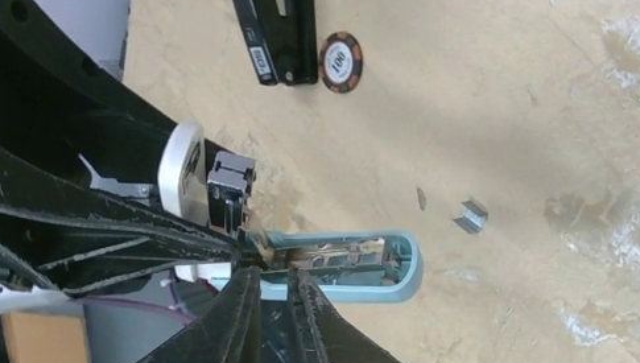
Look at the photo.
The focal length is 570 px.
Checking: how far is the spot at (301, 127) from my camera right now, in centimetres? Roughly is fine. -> About 43 centimetres
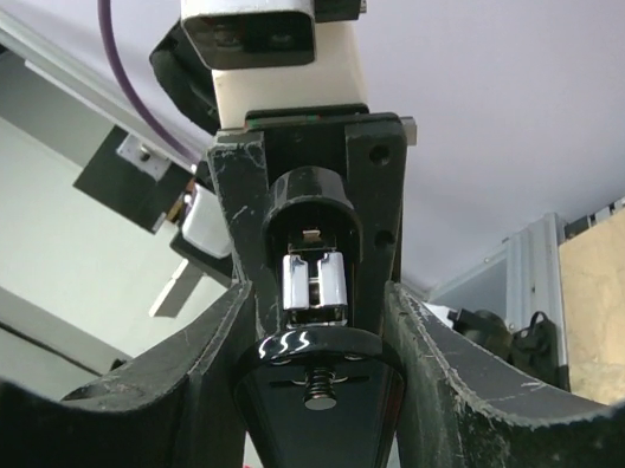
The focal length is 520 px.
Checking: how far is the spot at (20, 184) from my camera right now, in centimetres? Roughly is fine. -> About 278 centimetres
